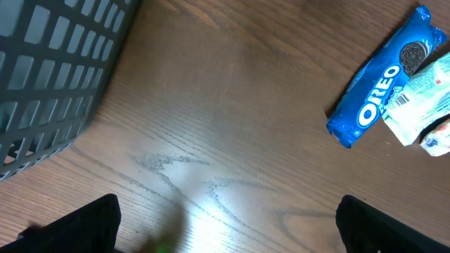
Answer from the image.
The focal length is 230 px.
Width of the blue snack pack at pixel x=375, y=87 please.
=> 0.053 m
